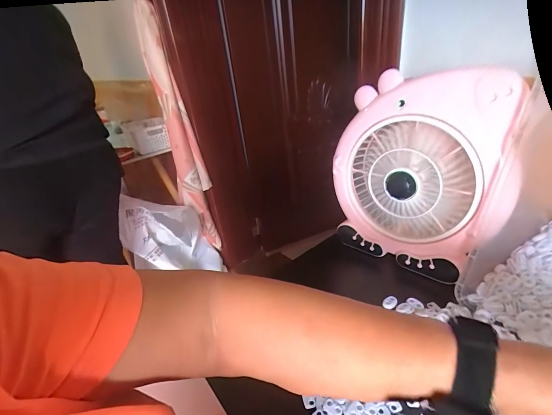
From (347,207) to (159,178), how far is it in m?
1.231

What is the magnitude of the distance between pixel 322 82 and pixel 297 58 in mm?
276

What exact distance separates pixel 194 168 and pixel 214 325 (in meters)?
1.161

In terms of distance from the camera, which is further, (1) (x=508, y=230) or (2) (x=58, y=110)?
(2) (x=58, y=110)

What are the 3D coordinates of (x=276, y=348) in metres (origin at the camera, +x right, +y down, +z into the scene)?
(0.000, 0.105, 0.215)

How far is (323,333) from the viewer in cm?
21.1

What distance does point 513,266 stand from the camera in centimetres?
37.9

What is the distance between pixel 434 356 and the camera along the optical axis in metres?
0.188

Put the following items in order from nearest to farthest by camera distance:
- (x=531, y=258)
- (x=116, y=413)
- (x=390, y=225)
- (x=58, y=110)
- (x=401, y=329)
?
1. (x=116, y=413)
2. (x=401, y=329)
3. (x=531, y=258)
4. (x=390, y=225)
5. (x=58, y=110)

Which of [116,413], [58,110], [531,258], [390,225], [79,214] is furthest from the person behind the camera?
[79,214]

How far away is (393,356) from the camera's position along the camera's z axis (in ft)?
0.644

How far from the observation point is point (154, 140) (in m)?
1.305

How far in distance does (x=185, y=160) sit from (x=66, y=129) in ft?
1.830

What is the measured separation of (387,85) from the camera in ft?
1.398

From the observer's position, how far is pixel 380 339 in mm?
204

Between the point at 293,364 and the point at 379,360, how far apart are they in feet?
0.202

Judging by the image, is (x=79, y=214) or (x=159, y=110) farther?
(x=159, y=110)

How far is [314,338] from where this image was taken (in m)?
0.211

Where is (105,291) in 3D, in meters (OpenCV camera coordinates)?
(-0.109, 0.053, 0.183)

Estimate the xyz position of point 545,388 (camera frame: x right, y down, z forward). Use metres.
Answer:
(0.155, 0.104, 0.166)

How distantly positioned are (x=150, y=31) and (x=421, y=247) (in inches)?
39.68

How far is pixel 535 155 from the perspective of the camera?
1.216 ft

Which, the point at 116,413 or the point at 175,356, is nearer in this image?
the point at 116,413
